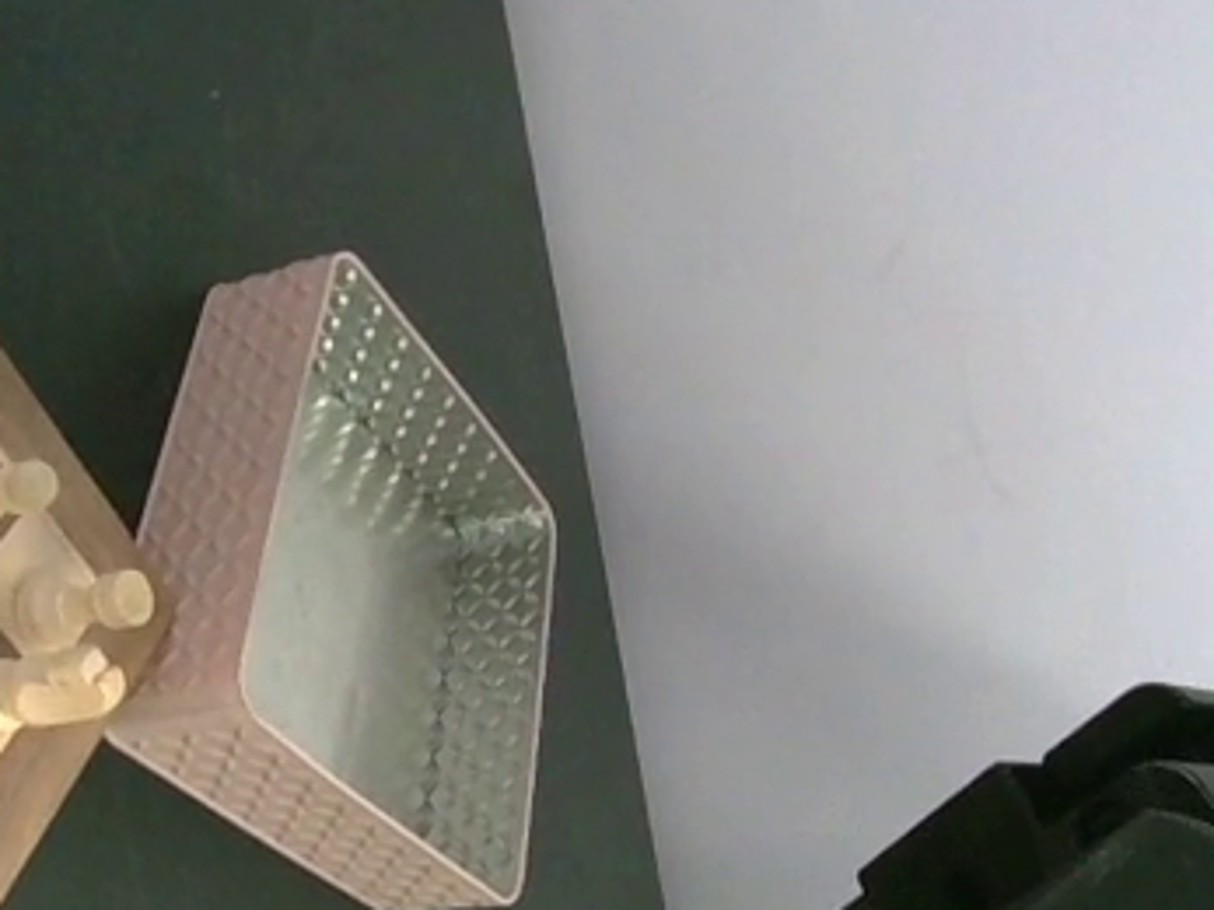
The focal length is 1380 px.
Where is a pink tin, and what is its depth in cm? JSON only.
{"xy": [351, 589], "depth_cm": 51.0}
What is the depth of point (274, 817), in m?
0.42
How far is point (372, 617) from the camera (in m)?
0.52
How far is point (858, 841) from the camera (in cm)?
75.6
